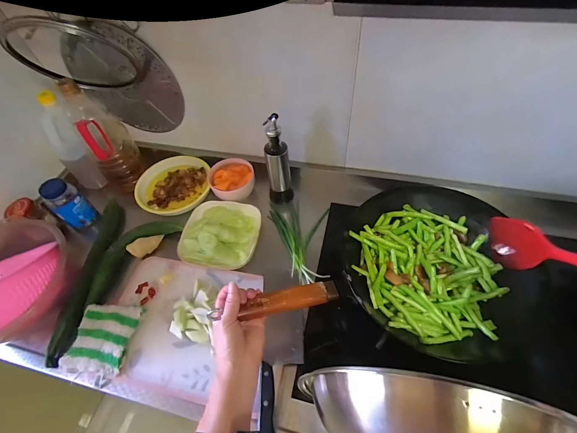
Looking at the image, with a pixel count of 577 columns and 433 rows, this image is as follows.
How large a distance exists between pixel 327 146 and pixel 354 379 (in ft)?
1.67

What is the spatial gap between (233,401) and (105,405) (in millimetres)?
1139

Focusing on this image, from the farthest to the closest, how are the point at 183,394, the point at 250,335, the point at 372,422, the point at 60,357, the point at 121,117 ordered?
1. the point at 121,117
2. the point at 60,357
3. the point at 183,394
4. the point at 250,335
5. the point at 372,422

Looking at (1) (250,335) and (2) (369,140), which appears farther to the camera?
(2) (369,140)

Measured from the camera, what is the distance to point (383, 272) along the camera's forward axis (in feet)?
1.66

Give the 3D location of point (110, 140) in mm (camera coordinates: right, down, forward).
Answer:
(-432, -184, 713)

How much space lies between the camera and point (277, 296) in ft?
1.39

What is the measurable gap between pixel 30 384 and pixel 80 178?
0.80 m

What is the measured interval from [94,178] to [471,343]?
0.93 metres

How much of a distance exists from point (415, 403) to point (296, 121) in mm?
566

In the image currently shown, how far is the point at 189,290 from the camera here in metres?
0.63

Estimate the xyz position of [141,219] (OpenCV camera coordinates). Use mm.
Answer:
(-413, 9, 830)

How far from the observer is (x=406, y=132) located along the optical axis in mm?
669

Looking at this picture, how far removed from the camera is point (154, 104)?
725mm

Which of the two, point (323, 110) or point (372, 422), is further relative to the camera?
point (323, 110)

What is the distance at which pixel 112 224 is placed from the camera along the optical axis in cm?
75.2

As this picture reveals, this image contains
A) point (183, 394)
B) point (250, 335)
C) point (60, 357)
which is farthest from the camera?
point (60, 357)

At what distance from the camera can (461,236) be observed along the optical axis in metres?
0.56

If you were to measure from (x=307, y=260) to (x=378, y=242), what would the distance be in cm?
17.4

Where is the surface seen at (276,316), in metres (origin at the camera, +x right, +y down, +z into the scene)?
(-0.022, 0.188, 0.552)

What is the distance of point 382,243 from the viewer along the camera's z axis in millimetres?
532

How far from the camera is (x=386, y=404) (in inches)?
12.45
